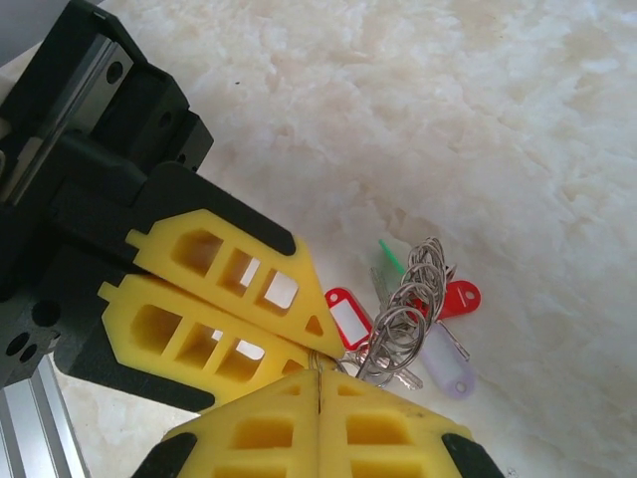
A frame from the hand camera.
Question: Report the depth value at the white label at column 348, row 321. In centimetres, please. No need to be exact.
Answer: 26 cm

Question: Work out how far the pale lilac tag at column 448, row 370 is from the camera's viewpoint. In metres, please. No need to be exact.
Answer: 0.24 m

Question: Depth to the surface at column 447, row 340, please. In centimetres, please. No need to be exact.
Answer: 24 cm

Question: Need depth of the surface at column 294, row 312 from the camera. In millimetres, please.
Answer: 106 mm

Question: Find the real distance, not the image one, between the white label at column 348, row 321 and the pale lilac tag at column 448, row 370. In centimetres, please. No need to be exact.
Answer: 7 cm

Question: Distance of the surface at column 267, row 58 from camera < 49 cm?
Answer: yes

